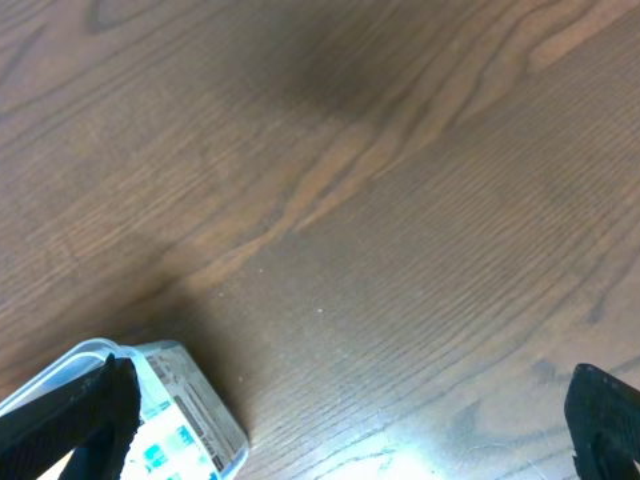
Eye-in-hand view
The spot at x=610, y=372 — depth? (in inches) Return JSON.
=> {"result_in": 11.6}
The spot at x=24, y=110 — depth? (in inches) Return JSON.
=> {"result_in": 15.7}
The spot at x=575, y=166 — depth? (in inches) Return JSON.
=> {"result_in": 12.2}
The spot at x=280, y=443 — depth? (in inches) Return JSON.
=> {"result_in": 13.1}
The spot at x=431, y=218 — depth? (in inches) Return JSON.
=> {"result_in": 12.9}
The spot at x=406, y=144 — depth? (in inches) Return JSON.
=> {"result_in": 13.2}
